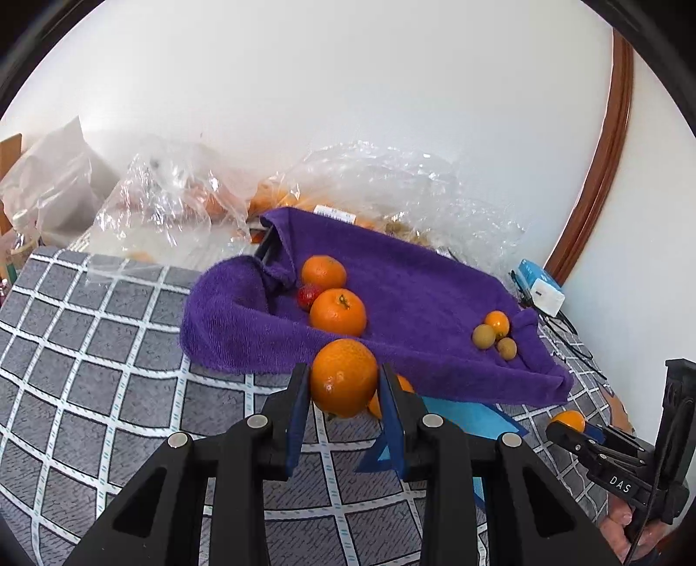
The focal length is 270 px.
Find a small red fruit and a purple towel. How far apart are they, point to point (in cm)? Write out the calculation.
Small red fruit: at (308, 291), depth: about 21.4 cm
Purple towel: at (426, 303), depth: about 29.4 cm
Gap in the image plane: about 12.3 cm
Depth gap = 29.4 - 21.4 = 8.0 cm
Straight-line distance = sqrt(gap in the image plane^2 + depth gap^2) = sqrt(12.3^2 + 8.0^2) = 14.7 cm
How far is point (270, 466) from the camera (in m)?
0.06
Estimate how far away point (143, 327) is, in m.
0.15
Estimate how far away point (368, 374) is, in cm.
10.6
